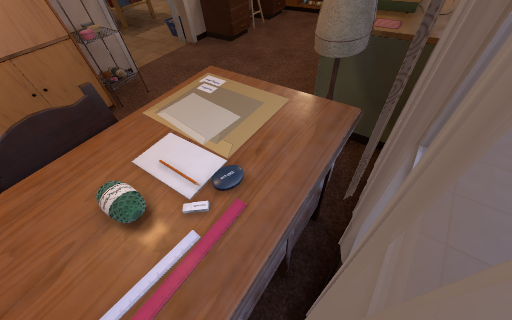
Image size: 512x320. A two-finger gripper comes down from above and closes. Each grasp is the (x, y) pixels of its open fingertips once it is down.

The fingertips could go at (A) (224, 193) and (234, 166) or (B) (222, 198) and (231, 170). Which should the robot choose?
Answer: A

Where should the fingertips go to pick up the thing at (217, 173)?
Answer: [[210, 183], [244, 184]]

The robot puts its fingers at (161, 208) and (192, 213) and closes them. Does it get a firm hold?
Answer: No

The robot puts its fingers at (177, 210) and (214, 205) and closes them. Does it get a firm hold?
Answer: Yes

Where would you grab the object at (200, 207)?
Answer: [[195, 216], [197, 200]]

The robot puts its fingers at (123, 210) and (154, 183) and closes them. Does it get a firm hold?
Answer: No

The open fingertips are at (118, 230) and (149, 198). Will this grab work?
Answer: No

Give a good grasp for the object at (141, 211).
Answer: [[103, 216], [137, 188]]

